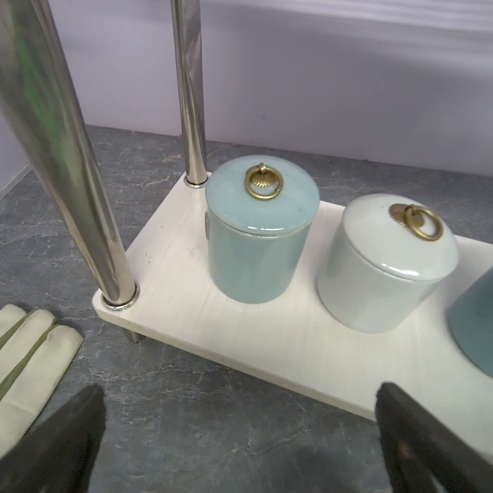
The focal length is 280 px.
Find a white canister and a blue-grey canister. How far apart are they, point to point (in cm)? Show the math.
White canister: at (393, 250), depth ≈ 17.1 cm
Blue-grey canister: at (261, 192), depth ≈ 18.1 cm
Offset in the image plane ≈ 8.8 cm
Depth offset = 18.1 - 17.1 = 1.0 cm
Total distance = √(offset in the image plane² + depth offset²) = √(8.8² + 1.0²) = 8.9 cm
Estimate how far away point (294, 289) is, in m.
0.247
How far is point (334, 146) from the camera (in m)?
0.529
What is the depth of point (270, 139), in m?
0.534
